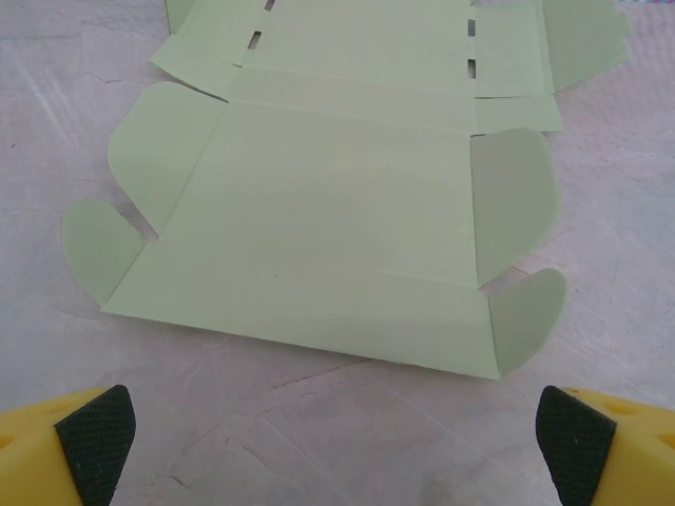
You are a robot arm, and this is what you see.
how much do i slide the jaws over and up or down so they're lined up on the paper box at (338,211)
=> Right 0.3 centimetres, up 0.5 centimetres.
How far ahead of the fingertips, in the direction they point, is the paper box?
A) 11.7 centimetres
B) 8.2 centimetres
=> A
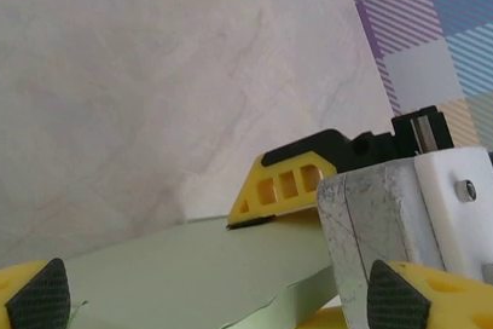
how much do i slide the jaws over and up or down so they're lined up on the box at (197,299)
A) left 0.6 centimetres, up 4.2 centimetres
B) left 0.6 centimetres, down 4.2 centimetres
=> B
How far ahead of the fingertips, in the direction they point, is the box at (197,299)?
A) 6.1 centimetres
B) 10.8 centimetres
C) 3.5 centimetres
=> C
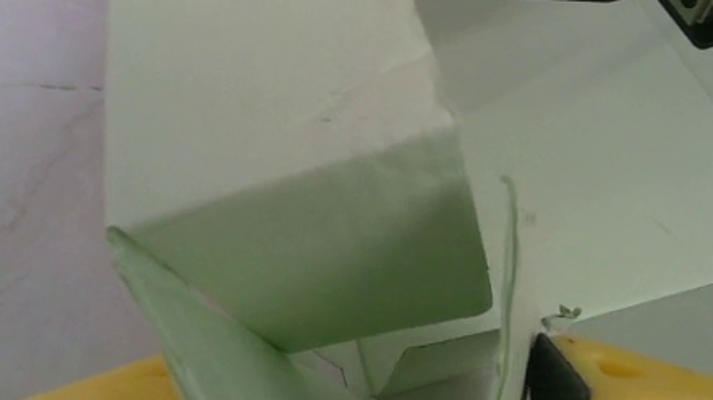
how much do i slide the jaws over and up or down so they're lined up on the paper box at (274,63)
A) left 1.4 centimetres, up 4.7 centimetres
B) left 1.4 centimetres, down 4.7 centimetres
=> A
